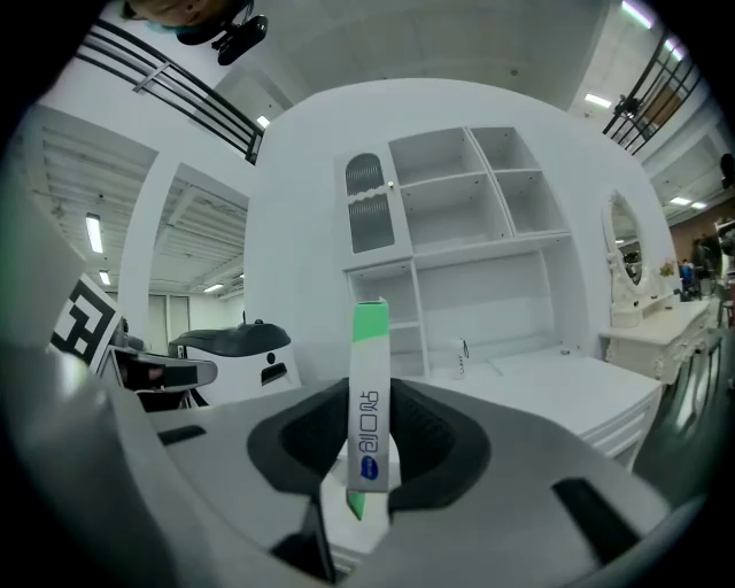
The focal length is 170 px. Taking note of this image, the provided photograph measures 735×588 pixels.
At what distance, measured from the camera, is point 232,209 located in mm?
1889

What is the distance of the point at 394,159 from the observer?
2.779 ft

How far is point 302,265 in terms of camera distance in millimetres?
1176

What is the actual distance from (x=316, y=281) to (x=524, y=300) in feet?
4.016

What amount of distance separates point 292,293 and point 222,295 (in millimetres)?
6724

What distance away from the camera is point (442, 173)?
0.871 meters

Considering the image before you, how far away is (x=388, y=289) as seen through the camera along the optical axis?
3.084ft

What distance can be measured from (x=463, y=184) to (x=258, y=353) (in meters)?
1.212

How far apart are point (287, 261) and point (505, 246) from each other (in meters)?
1.346

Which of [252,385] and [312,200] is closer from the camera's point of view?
[252,385]

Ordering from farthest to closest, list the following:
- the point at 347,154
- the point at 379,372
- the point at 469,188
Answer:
the point at 347,154 → the point at 469,188 → the point at 379,372

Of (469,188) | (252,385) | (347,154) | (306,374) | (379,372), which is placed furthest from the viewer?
(306,374)

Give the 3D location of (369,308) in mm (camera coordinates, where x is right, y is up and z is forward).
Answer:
(-1, -9, 109)

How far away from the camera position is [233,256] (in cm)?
336.7

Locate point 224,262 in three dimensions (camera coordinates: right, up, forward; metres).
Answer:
(-3.619, 0.776, 3.527)

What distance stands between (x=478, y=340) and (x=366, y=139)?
1.550 meters

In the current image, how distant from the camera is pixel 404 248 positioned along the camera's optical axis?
2.162ft

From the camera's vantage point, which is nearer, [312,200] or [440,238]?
[440,238]

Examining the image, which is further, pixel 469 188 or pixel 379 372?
pixel 469 188

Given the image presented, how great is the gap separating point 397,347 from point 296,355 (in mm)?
740

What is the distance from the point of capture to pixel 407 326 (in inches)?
26.20

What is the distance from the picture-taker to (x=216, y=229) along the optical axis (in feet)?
7.396

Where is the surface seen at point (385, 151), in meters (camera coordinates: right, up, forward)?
(0.074, 0.712, 0.721)
